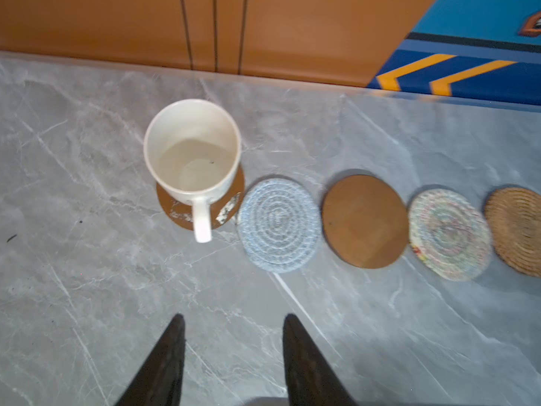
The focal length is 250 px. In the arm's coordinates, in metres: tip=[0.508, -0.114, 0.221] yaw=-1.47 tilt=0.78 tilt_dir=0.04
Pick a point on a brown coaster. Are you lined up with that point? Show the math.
Brown coaster: at (184, 222)
Where the gripper would land if lowered vertically: (222, 292)
Error right in the picture ≈ -0.045 m
Error up in the picture ≈ 0.074 m
Picture right, in the arm's axes = (cos(yaw), sin(yaw)) = (cos(-1.47), sin(-1.47)) = (0.101, -0.995)
Picture up, in the arm's axes = (-sin(yaw), cos(yaw)) = (0.995, 0.101)
Move = error right × picture right + error up × picture up = -0.045 × (0.101, -0.995) + 0.074 × (0.995, 0.101) = (0.069, 0.052) m
Goal = tip + move = (0.508, -0.114) + (0.069, 0.052) = (0.577, -0.062) m
Distance to move = √(0.069² + 0.052²) = 0.086 m
Lined up (within 0.02 m)? 0.086 ≥ 0.02, so no
